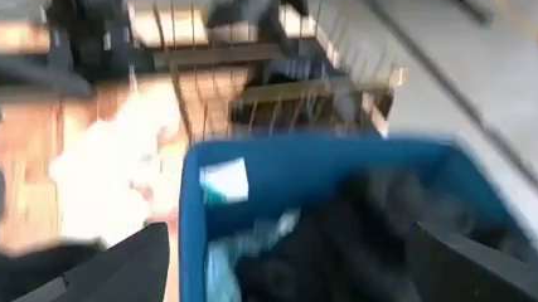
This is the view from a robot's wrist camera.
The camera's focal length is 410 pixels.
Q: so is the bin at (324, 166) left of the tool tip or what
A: No.
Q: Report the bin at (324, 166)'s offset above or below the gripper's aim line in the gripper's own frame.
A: 9.1 centimeters down.
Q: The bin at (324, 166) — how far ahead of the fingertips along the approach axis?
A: About 29.3 centimeters.
